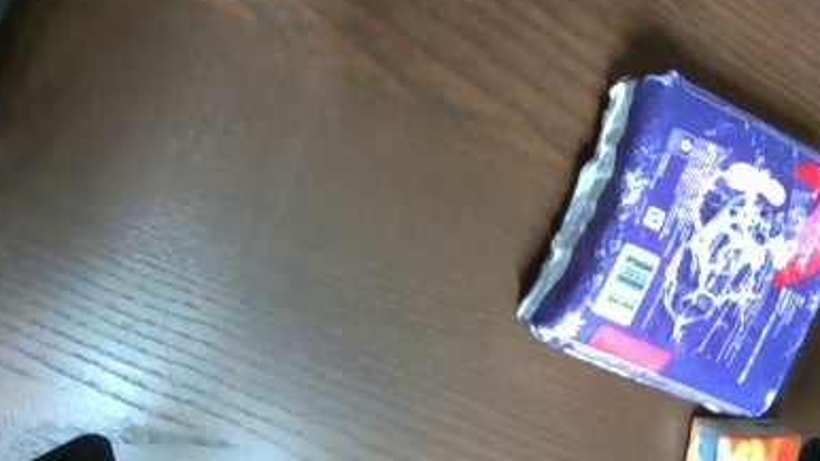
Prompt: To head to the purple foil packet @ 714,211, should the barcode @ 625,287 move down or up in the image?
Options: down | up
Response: up

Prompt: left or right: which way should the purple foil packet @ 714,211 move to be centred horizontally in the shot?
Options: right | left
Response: left

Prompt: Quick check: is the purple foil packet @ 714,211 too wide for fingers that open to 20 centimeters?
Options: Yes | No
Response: No

